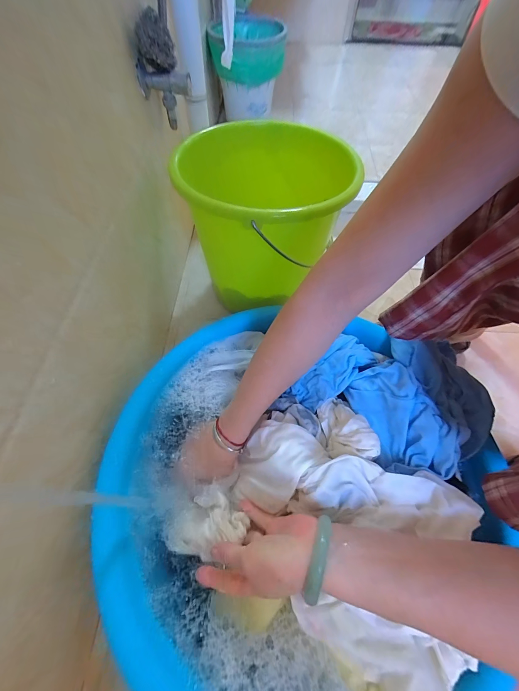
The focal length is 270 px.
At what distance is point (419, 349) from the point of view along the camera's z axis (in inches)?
15.12

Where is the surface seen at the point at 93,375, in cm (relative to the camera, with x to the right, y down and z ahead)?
(-21.4, 3.9, 35.5)

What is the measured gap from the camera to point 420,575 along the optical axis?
0.678 feet

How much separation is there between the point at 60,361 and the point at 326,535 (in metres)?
0.32

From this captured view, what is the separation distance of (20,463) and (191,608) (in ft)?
0.75

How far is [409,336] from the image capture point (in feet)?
1.13

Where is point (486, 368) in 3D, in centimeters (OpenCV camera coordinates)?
(50.3, 5.2, 61.0)

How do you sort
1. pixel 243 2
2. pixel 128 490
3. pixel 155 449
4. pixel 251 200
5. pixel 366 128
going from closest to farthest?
pixel 128 490 → pixel 155 449 → pixel 251 200 → pixel 243 2 → pixel 366 128

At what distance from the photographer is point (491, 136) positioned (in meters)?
0.18

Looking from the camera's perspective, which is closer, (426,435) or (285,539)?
(285,539)

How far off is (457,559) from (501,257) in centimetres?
24.4

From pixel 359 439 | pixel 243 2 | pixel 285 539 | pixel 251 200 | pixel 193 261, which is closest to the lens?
pixel 285 539

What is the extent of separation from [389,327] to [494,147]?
0.651 ft

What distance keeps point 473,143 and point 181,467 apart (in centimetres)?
42.9

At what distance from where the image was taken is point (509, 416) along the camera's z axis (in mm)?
555

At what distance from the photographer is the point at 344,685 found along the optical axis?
262 mm

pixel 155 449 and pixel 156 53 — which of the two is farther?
pixel 156 53

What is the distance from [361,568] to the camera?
21.9 centimetres

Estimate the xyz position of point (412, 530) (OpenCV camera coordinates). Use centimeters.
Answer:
(14.6, 17.6, 26.2)

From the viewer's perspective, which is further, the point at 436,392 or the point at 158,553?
the point at 436,392

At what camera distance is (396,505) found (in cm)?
26.7

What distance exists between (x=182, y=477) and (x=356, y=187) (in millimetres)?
489

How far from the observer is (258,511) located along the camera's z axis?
335mm
